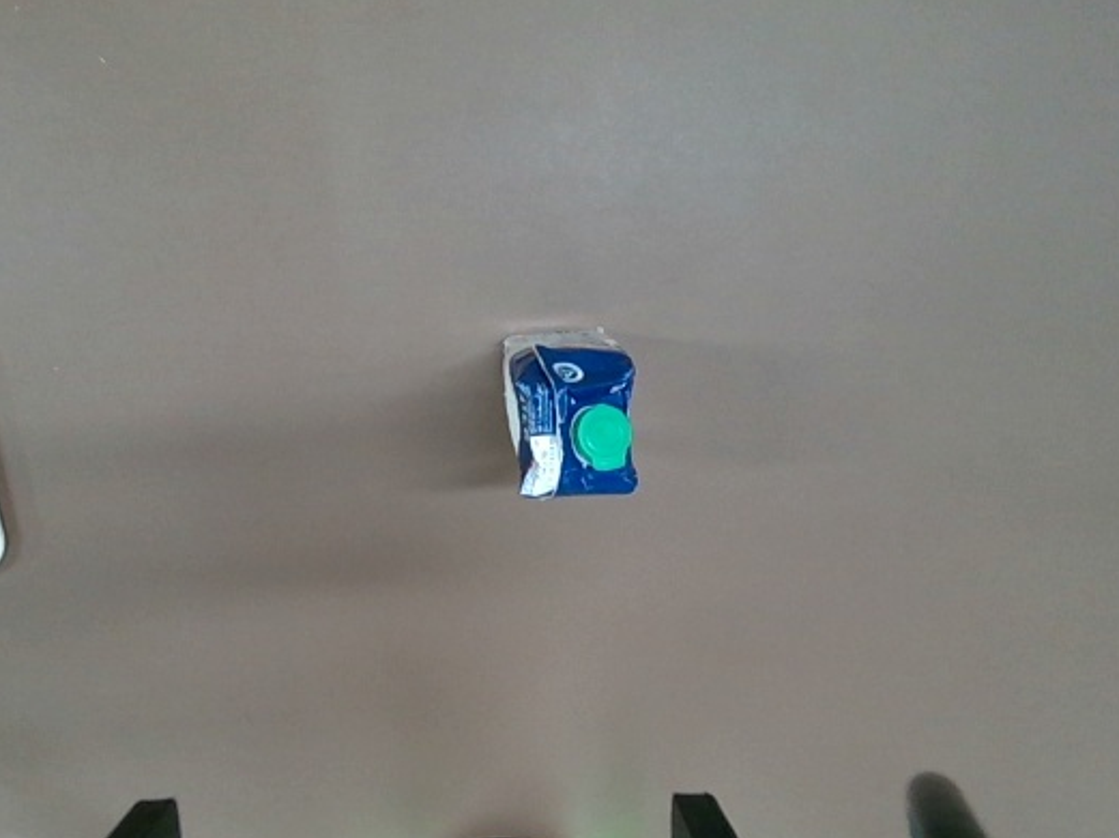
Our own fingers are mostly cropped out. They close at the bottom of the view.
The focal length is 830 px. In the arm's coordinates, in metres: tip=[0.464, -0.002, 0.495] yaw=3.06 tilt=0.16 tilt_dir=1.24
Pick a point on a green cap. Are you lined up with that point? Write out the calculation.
Green cap: pixel (602, 432)
Spot straight below the gripper: (487, 409)
Error right in the image ≈ 0.066 m
Error up in the image ≈ 0.019 m, after correcting for the viewing angle (in raw pixels, the point is below the landing spot)
Image right, in the arm's axes = (cos(yaw), sin(yaw)) = (cos(3.06), sin(3.06)) = (-0.997, 0.082)
Image up, in the arm's axes = (-sin(yaw), cos(yaw)) = (-0.082, -0.997)
Move = error right × image right + error up × image up = 0.066 × (-0.997, 0.082) + 0.019 × (-0.082, -0.997) = (-0.067, -0.014) m
Goal = tip + move = (0.464, -0.002) + (-0.067, -0.014) = (0.397, -0.016) m
Length of the move = √((-0.067)² + (-0.014)²) = 0.068 m
Lined up (within 0.02 m)? 0.068 ≥ 0.02, so no
